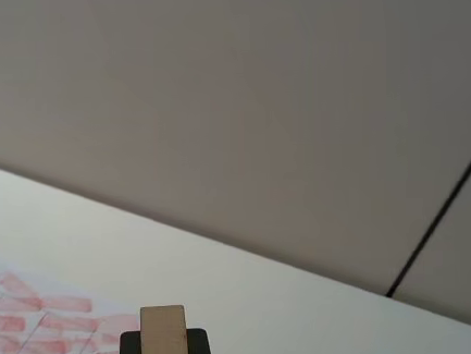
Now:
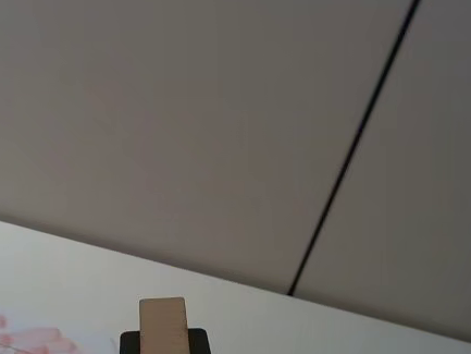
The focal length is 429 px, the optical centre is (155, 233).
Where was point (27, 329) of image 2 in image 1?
[113, 314]
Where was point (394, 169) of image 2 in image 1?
out of view
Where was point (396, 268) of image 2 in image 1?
out of view
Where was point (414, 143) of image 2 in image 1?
out of view
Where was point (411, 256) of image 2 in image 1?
out of view
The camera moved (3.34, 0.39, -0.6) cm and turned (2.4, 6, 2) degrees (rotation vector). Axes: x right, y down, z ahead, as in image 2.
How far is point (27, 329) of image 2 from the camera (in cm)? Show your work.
Same point in image 1: (113, 314)
Lens distortion: small
Without the rotation = (113, 314) rotated by (-2.4, -6, -2) degrees = (70, 336)
Parallax in x = 70 - 27 = 43 px
Pixels from centre = 70 - 155 = -85 px
Depth = (focal length · move right - pixels from centre · move ahead) / parallax = (429 · 3.34 - (-85) · (-0.6)) / 43 = (1432.86 - 51) / 43 = 1381.86 / 43 = 32.1 cm
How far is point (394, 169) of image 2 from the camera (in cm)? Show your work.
Same point in image 1: out of view, so can't triangulate
Depth by eye ≈ 33.1 cm
